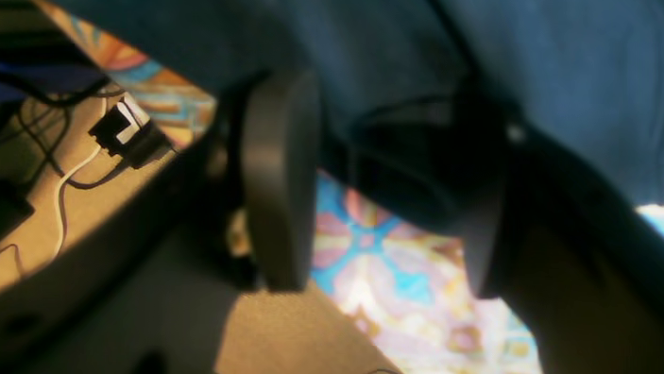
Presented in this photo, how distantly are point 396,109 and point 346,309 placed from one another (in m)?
0.082

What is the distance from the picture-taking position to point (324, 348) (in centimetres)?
112.1

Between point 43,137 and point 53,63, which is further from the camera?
point 43,137

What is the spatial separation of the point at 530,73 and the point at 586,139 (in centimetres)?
2.1

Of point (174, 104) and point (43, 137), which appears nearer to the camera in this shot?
point (174, 104)

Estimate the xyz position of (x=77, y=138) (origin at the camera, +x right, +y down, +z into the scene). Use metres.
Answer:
(-0.470, -0.094, 1.005)

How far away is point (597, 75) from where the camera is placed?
0.110 metres

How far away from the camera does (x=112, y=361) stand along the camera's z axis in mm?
66

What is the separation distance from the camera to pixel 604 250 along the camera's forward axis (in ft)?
0.215

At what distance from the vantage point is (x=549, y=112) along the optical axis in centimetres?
11.1

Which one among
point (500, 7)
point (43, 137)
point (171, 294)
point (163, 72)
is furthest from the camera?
point (43, 137)

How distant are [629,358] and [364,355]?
1.100 meters

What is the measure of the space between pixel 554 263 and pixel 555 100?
47 mm

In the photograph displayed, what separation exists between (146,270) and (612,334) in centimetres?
6.1

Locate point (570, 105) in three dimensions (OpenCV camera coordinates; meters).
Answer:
(0.054, -0.018, 0.111)

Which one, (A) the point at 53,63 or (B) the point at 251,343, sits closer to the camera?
(A) the point at 53,63

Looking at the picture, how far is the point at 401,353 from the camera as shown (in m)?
0.177

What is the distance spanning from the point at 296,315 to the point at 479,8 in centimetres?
105.0

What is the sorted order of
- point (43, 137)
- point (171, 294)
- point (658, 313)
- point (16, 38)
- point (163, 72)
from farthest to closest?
point (43, 137) > point (16, 38) > point (163, 72) > point (171, 294) > point (658, 313)

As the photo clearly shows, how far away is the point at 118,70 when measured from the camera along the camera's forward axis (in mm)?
160

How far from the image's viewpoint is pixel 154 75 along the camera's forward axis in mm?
157

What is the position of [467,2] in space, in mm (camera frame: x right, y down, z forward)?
(29, -39, 105)

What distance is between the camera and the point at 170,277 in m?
0.076
